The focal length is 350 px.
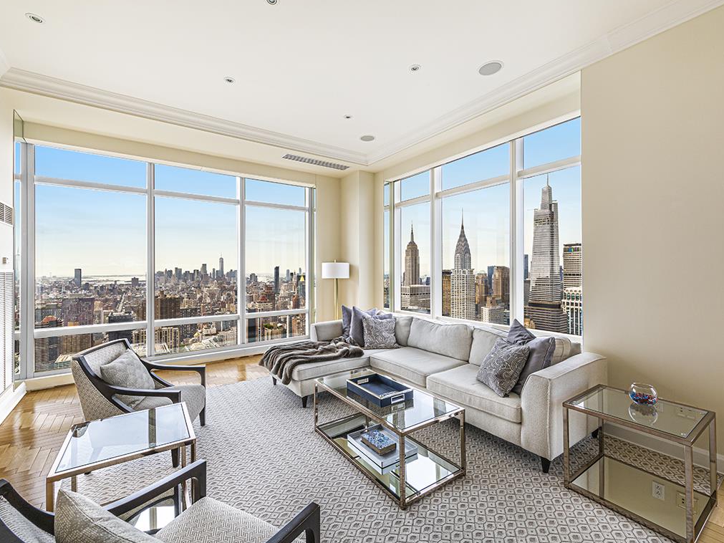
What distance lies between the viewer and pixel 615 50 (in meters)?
2.83

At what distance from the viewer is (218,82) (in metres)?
3.36

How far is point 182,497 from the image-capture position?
1.84 m

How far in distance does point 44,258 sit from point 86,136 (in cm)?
159

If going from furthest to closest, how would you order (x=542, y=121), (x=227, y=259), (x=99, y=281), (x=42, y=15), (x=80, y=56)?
1. (x=227, y=259)
2. (x=99, y=281)
3. (x=542, y=121)
4. (x=80, y=56)
5. (x=42, y=15)

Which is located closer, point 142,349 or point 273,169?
point 142,349

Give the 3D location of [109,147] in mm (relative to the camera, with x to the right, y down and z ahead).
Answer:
(-3221, -1586, 4367)

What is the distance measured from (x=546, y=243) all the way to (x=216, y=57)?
3.66m

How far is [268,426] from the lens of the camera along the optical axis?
3.08m

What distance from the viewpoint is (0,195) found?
3268 mm

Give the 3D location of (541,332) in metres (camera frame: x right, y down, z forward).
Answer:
(1.89, 0.64, 3.72)

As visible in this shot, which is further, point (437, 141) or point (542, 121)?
point (437, 141)

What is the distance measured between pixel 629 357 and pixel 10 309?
5804 mm

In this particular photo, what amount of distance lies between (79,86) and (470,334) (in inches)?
184

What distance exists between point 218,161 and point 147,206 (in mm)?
1192

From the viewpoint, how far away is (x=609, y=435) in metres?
2.90

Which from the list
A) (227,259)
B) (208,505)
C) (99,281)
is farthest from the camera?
(227,259)

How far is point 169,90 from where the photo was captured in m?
3.48

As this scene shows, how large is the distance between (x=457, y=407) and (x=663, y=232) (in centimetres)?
200

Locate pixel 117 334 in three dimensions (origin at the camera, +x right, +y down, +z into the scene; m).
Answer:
(-3.30, 0.85, 4.60)

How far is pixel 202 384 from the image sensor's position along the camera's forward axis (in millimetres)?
3195

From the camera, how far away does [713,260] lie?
243 cm

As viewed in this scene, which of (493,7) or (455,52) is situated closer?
(493,7)
